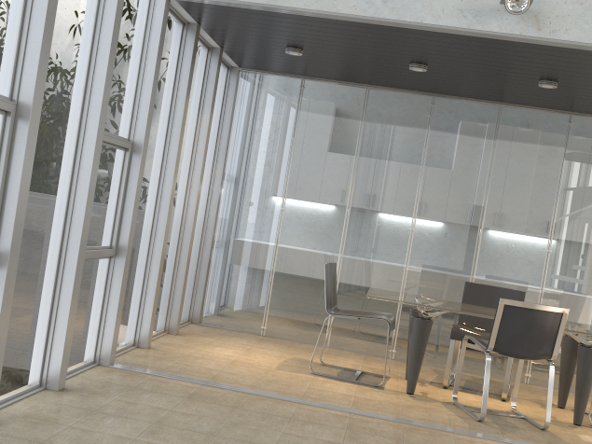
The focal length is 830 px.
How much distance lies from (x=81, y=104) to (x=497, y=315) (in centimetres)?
327

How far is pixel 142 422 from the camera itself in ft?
15.1

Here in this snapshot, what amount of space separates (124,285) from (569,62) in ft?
11.9

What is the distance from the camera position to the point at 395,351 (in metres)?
8.34

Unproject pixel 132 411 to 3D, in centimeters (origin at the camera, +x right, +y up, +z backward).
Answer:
(-95, -111, -479)

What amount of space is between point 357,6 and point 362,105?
2797 millimetres

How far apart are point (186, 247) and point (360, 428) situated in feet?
9.81

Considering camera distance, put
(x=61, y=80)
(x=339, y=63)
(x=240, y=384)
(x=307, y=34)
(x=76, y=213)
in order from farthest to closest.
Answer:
1. (x=339, y=63)
2. (x=307, y=34)
3. (x=240, y=384)
4. (x=76, y=213)
5. (x=61, y=80)

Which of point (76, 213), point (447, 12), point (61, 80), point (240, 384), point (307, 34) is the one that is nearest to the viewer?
point (61, 80)

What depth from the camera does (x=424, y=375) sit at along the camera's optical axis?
772 centimetres

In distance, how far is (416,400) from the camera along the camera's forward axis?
6.48 m

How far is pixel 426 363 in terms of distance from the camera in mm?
8334

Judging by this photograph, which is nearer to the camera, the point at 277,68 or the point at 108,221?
the point at 108,221

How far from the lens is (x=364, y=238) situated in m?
8.42

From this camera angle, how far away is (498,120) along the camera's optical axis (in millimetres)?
8303

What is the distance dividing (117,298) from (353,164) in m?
3.39

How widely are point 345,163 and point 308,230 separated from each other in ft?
2.57

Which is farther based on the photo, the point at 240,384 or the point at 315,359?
the point at 315,359

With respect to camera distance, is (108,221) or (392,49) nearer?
(108,221)

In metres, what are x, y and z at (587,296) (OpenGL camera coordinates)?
(2.85, -0.73, -8.17)

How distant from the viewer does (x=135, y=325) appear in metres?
6.76

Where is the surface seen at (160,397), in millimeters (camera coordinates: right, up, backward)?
(-860, -1118, -5227)

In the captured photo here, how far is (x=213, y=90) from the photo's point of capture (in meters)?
7.67
